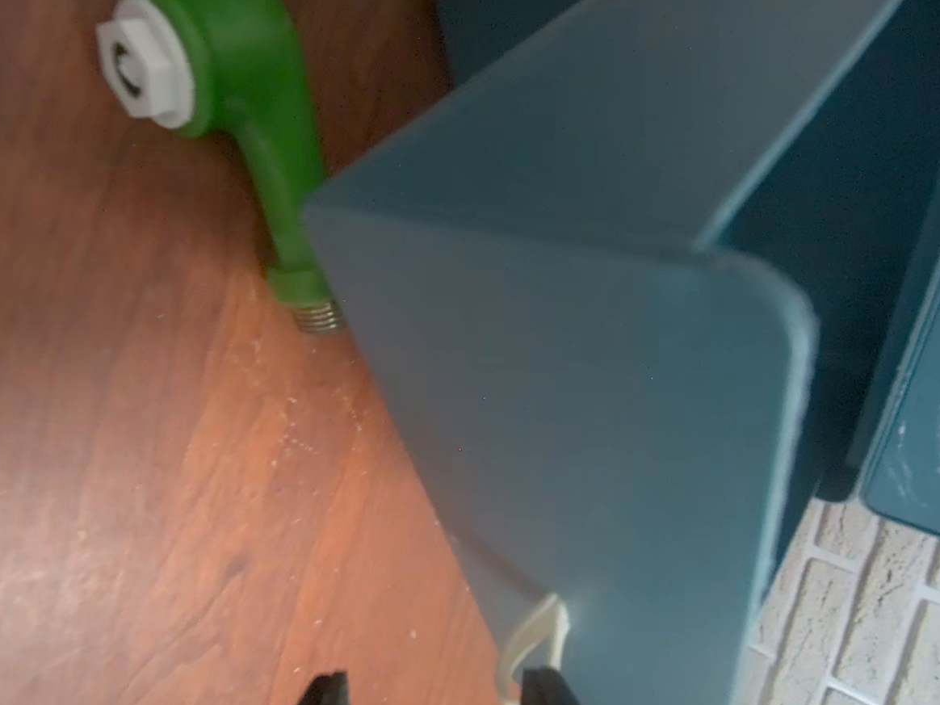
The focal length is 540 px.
1. What lateral and vertical jog brings the TCP onto the line toward the green toy drill at x=249, y=75? Reply in plain English.
For the TCP to aim directly at the green toy drill at x=249, y=75, the required in-plane correction is 4.4 cm to the left and 9.0 cm up.
2. How much farther forward along the tool axis is the green toy drill at x=249, y=75 than the fingertips? Reply in plain English.
Moving straight along its axis, the tool tip reaches the level of the green toy drill at x=249, y=75 after 7.6 cm.
